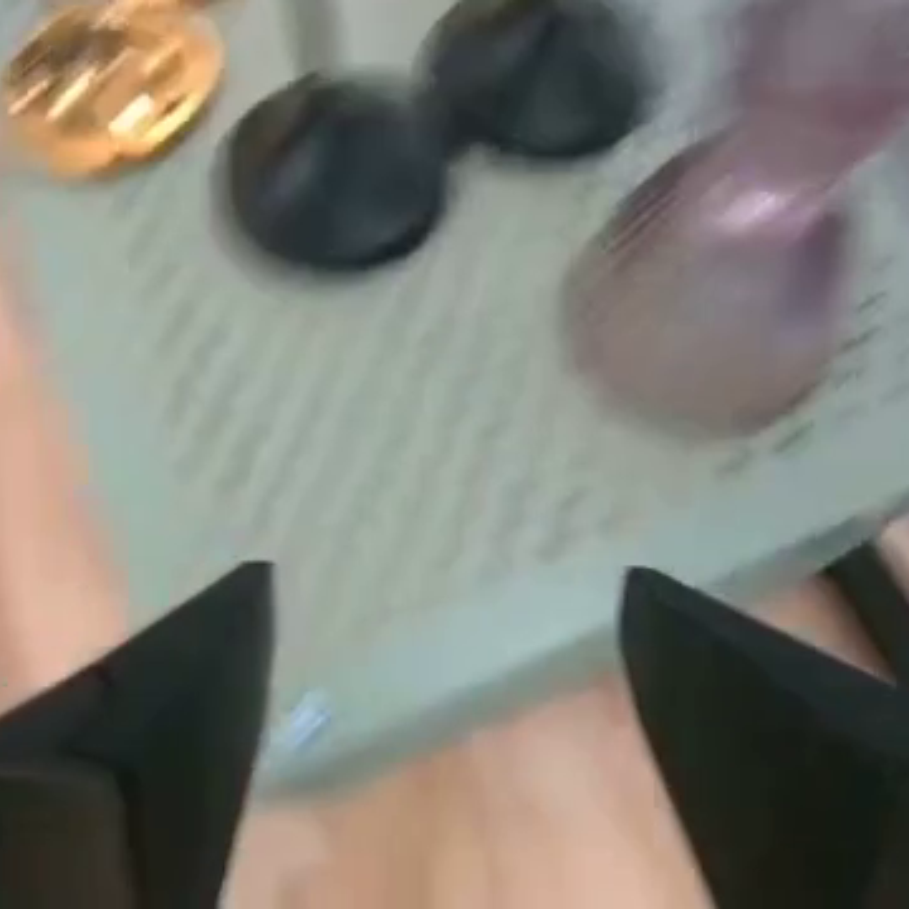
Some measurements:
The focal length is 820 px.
To line up with the gold holder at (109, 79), the gripper must shift left.
In the pointing direction, the distance still to close between the jaws and the gold holder is seventeen centimetres.
In image space, the end effector points at the gold holder after moving up.
